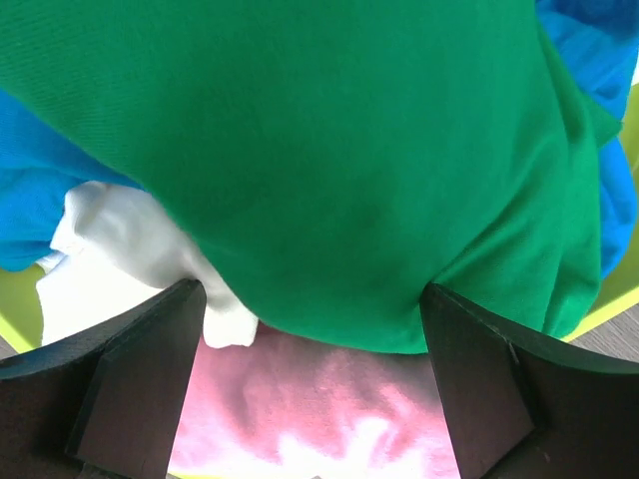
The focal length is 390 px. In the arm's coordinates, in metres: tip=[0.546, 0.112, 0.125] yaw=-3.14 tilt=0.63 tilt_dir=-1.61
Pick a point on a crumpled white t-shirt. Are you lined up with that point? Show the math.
Crumpled white t-shirt: pixel (110, 259)
Spot straight below the gripper: (311, 289)
Gap right in the image ≈ -0.066 m
Gap up in the image ≈ 0.017 m
Image right, in the arm's axes = (cos(yaw), sin(yaw)) = (cos(-3.14), sin(-3.14)) = (-1.000, -0.002)
Image up, in the arm's axes = (-sin(yaw), cos(yaw)) = (0.002, -1.000)
Move = gap right * image right + gap up * image up = -0.066 * (-1.000, -0.002) + 0.017 * (0.002, -1.000) = (0.066, -0.017) m
Goal = tip + move = (0.546, 0.112) + (0.066, -0.017) = (0.612, 0.095) m
Distance to move = sqrt(0.066^2 + (-0.017)^2) = 0.068 m
Lined up (within 0.02 m)? 0.068 >= 0.02, so no
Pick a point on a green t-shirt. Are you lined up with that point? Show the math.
Green t-shirt: pixel (329, 149)
Spot straight below the gripper: (311, 289)
Gap right in the image ≈ 0.004 m
Gap up in the image ≈ 0.052 m
Image right, in the arm's axes = (cos(yaw), sin(yaw)) = (cos(-3.14), sin(-3.14)) = (-1.000, -0.002)
Image up, in the arm's axes = (-sin(yaw), cos(yaw)) = (0.002, -1.000)
Move = gap right * image right + gap up * image up = 0.004 * (-1.000, -0.002) + 0.052 * (0.002, -1.000) = (-0.004, -0.052) m
Goal = tip + move = (0.546, 0.112) + (-0.004, -0.052) = (0.542, 0.060) m
Distance to move = sqrt((-0.004)^2 + (-0.052)^2) = 0.052 m
Lined up (within 0.02 m)? 0.052 >= 0.02, so no
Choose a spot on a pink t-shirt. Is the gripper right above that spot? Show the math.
Pink t-shirt: pixel (300, 419)
Spot straight below the gripper: (311, 289)
Gap right in the image ≈ -0.005 m
Gap up in the image ≈ -0.063 m
Image right, in the arm's axes = (cos(yaw), sin(yaw)) = (cos(-3.14), sin(-3.14)) = (-1.000, -0.002)
Image up, in the arm's axes = (-sin(yaw), cos(yaw)) = (0.002, -1.000)
Move = gap right * image right + gap up * image up = -0.005 * (-1.000, -0.002) + (-0.063) * (0.002, -1.000) = (0.005, 0.063) m
Goal = tip + move = (0.546, 0.112) + (0.005, 0.063) = (0.551, 0.175) m
Distance to move = sqrt(0.005^2 + 0.063^2) = 0.063 m
Lined up (within 0.02 m)? 0.063 >= 0.02, so no
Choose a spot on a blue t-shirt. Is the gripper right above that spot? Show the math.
Blue t-shirt: pixel (30, 210)
Spot straight below the gripper: (311, 289)
Gap right in the image ≈ -0.097 m
Gap up in the image ≈ 0.031 m
Image right, in the arm's axes = (cos(yaw), sin(yaw)) = (cos(-3.14), sin(-3.14)) = (-1.000, -0.002)
Image up, in the arm's axes = (-sin(yaw), cos(yaw)) = (0.002, -1.000)
Move = gap right * image right + gap up * image up = -0.097 * (-1.000, -0.002) + 0.031 * (0.002, -1.000) = (0.097, -0.031) m
Goal = tip + move = (0.546, 0.112) + (0.097, -0.031) = (0.643, 0.081) m
Distance to move = sqrt(0.097^2 + (-0.031)^2) = 0.102 m
Lined up (within 0.02 m)? 0.102 >= 0.02, so no
